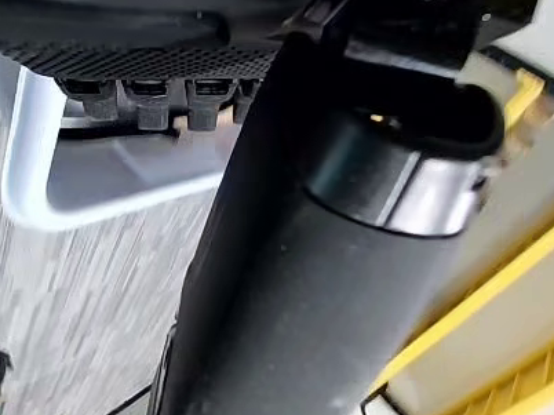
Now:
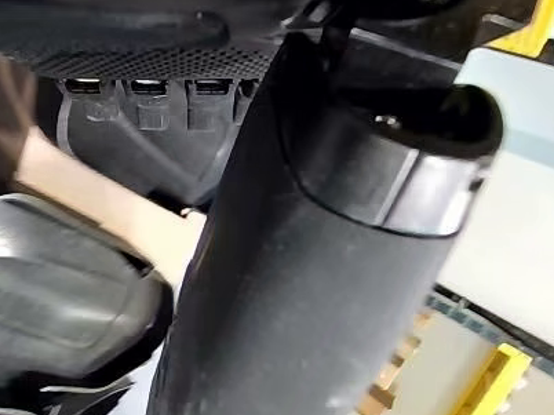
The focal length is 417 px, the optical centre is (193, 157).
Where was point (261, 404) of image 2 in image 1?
moved
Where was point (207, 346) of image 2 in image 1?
on the gripper
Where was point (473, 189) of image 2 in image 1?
on the gripper
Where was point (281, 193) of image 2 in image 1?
on the gripper
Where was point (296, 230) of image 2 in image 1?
on the gripper
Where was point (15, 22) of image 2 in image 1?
on the gripper
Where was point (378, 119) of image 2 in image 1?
on the gripper
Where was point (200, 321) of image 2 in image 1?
on the gripper
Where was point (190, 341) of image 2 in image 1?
on the gripper
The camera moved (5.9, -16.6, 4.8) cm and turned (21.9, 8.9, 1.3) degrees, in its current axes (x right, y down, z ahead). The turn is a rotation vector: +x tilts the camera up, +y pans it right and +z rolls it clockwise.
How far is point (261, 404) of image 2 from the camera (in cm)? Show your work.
Match in image 1: it moved, so can't triangulate
Depth: about 8.3 cm
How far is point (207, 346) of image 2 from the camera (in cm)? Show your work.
Match in image 1: it moves with the camera, so can't triangulate
Depth: about 8.2 cm
